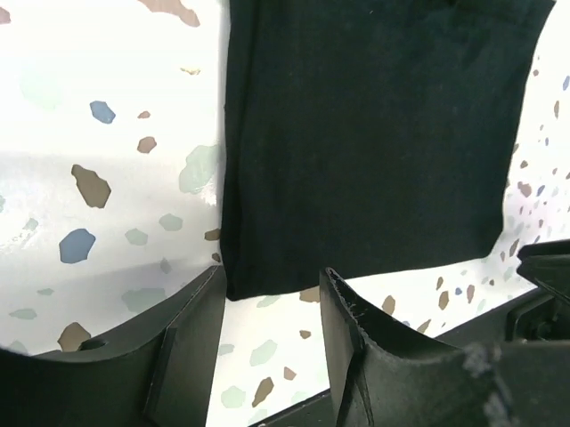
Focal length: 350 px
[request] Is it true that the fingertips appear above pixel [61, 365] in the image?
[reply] Yes.
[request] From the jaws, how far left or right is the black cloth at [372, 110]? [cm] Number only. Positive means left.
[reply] -5.8
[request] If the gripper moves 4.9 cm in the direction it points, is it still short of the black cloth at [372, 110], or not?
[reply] Yes.
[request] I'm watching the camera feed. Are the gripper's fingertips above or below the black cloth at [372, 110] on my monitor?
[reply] Below.
